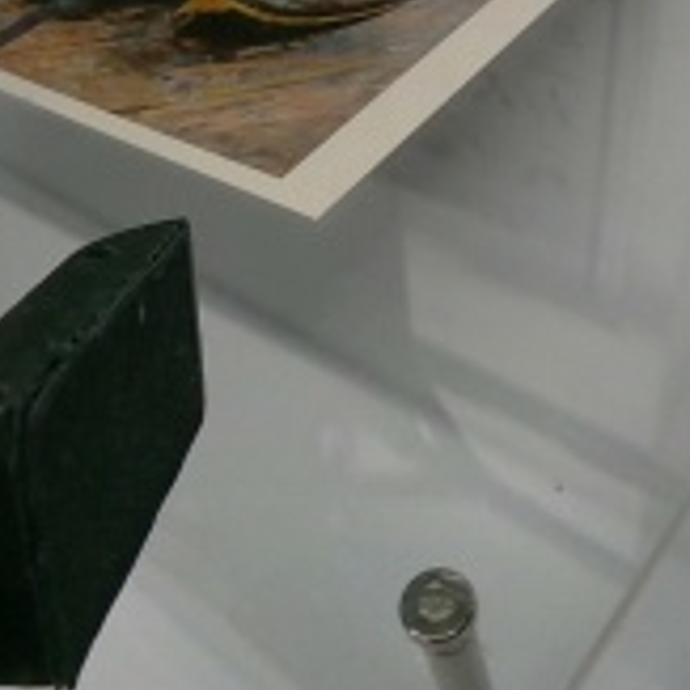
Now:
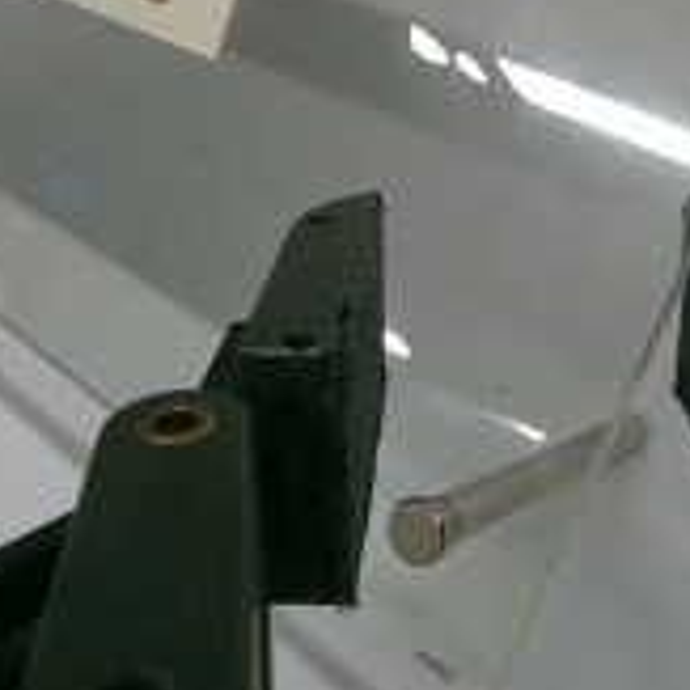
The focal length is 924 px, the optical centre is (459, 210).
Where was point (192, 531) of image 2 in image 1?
on the gripper
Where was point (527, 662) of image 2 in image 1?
out of view
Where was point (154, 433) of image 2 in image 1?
on the gripper
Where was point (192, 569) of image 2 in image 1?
on the gripper
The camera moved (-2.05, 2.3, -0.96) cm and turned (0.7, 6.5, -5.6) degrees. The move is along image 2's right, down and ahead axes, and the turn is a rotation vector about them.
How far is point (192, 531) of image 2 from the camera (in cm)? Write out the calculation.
Same point in image 1: it moves with the camera, so can't triangulate
Depth by eye ≈ 5.9 cm
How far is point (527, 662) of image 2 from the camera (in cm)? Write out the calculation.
Same point in image 1: out of view, so can't triangulate
Depth by eye ≈ 14.2 cm
